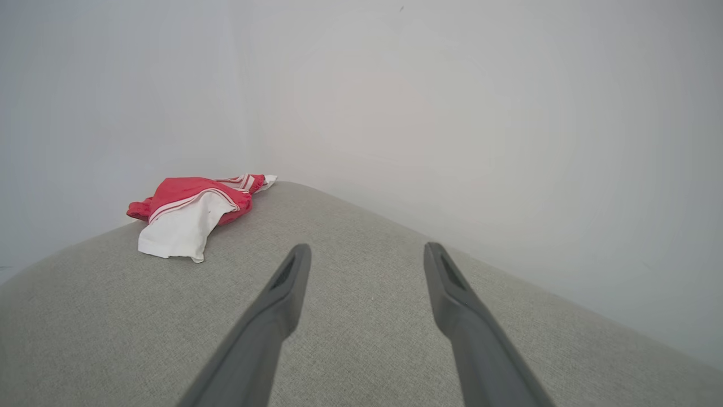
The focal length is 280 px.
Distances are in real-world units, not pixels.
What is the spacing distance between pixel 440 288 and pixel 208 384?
0.208ft

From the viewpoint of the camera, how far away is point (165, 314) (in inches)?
11.86

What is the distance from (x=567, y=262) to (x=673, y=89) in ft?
0.957

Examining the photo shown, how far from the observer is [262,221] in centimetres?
47.3

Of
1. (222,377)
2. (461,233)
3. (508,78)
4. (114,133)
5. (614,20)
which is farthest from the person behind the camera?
(114,133)

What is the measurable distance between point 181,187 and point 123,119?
0.489 metres

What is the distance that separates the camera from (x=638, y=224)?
1.332 feet

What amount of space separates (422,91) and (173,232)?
1.570 ft

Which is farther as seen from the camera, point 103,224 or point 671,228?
point 103,224

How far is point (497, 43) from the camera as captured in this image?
431mm

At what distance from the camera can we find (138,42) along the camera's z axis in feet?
2.292

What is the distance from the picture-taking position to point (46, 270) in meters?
0.358

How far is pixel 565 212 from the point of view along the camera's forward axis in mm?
460

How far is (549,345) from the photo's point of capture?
11.76 inches

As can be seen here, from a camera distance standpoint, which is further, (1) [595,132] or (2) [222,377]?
(1) [595,132]

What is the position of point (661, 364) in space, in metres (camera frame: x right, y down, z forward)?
(0.329, 0.177, 0.288)

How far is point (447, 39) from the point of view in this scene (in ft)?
1.548

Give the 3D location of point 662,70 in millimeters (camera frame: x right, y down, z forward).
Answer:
(379, -168, 333)

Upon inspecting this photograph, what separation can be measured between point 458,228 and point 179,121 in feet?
2.804

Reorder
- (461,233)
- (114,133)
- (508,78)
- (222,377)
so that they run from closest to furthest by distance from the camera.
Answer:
(222,377) → (508,78) → (461,233) → (114,133)

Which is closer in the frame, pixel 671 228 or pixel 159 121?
pixel 671 228

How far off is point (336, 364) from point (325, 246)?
0.612 feet

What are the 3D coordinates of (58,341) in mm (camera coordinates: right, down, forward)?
(-315, 144, 274)
